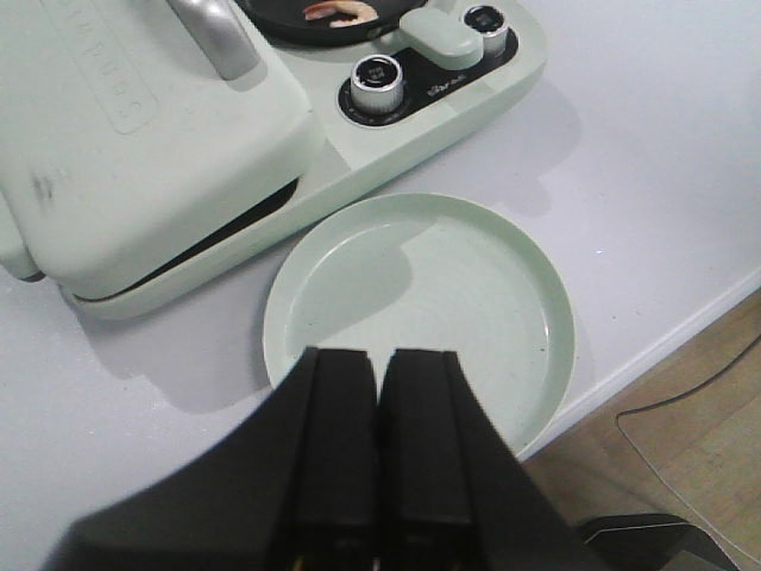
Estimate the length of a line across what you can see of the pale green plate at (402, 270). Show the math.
Actual span ≈ 18.2 cm
Opposite edges: (282, 267), (574, 350)
Apparent span = √((574 − 282)² + (350 − 267)²) = 304 px
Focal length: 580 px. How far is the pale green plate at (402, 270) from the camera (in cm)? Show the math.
Depth = focal length × actual span ÷ apparent span = 580 × 18.2 ÷ 304 = 34.7 cm
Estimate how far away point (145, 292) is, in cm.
32.4
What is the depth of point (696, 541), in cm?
82.8
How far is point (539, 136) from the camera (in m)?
0.437
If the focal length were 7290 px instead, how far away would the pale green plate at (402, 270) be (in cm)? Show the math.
Depth = focal length × actual span ÷ apparent span = 7290 × 18.2 ÷ 304 = 436.4 cm
